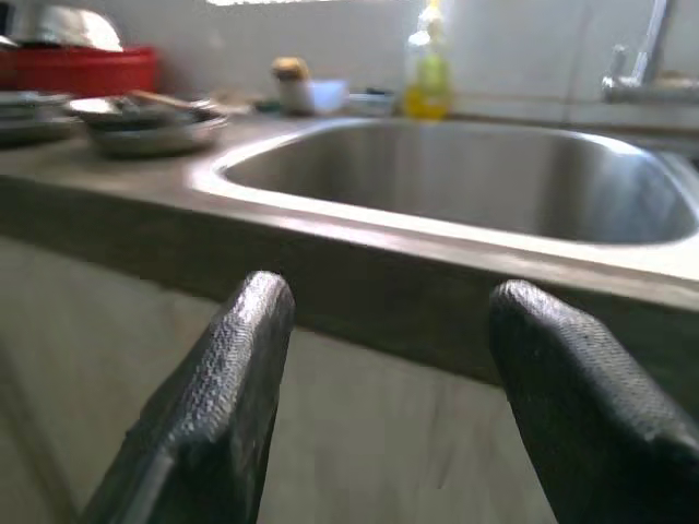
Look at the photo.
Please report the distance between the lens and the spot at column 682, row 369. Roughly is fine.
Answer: 22 centimeters
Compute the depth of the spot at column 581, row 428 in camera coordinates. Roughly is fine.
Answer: 7 centimeters
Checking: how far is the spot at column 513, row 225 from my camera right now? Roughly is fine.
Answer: 72 centimeters
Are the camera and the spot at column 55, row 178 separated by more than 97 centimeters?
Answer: no
